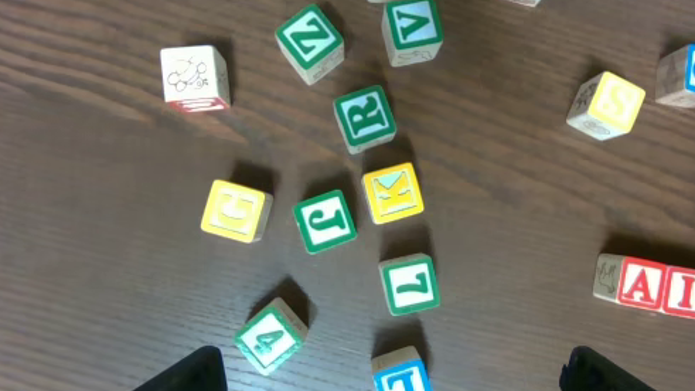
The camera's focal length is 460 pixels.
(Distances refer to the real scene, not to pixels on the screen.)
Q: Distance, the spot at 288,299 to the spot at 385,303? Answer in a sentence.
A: The estimated distance from the spot at 385,303 to the spot at 288,299 is 6.2 cm.
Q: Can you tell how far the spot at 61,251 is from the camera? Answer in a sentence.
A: The distance between the lens and the spot at 61,251 is 29.7 cm.
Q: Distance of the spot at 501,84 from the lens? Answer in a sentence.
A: The distance from the camera to the spot at 501,84 comes out to 30.1 cm.
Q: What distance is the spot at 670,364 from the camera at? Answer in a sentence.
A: In this image, the depth of the spot at 670,364 is roughly 28.9 cm.
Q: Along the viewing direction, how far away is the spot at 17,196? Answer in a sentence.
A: The spot at 17,196 is at a depth of 29.9 cm.
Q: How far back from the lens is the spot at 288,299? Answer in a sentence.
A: From the viewpoint of this photo, the spot at 288,299 is 29.4 cm away.
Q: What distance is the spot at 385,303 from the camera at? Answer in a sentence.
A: The z-distance from the camera to the spot at 385,303 is 29.3 cm.
